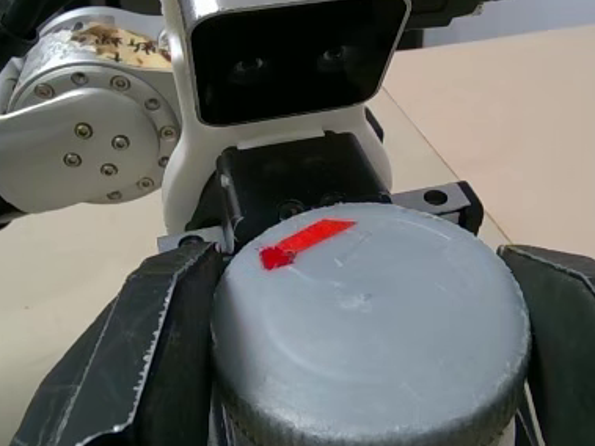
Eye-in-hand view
How far is the ribbed grey lid at pixel (365, 338) to the spot at (127, 283)?
(A) 2.2 cm
(B) 1.5 cm
(C) 4.7 cm
(D) 3.2 cm
D

How far is the spot at (355, 377) to the spot at (129, 68)?
(A) 5.6 cm
(B) 8.7 cm
(C) 13.5 cm
(D) 20.8 cm
C

How far is the spot at (377, 388) to the spot at (468, 208)?
(A) 7.6 cm
(B) 12.3 cm
A

How far is the spot at (592, 382) to the spot at (43, 398)?
(A) 6.1 cm
(B) 4.1 cm
A

How far off is the spot at (355, 377) from whoever took this picture?
(A) 8.0 cm
(B) 4.0 cm
A

How far is the ribbed grey lid at pixel (365, 338) from me, looking through this camera?
(A) 14.1 cm
(B) 8.5 cm
B

What's the camera's distance to the spot at (468, 208)?
(A) 27.3 cm
(B) 14.3 cm
B

